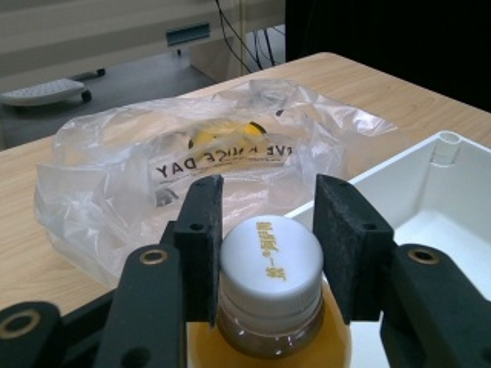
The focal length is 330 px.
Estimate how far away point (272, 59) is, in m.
1.89
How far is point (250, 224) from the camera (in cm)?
9.6
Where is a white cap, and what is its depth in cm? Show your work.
Position in the image: (272, 253)
Edges: (270, 216), (270, 333)
Size in the image = 333 − 216 = 117 px
Real size ≈ 3.1 cm
Distance from the camera = focal length × real size ÷ size in the image = 330 × 3.1 ÷ 117 = 8.7 cm
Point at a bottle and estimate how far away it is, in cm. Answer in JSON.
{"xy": [281, 328], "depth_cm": 8.3}
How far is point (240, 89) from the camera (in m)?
0.36
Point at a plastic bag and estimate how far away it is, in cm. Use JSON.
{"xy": [143, 134], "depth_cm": 35.6}
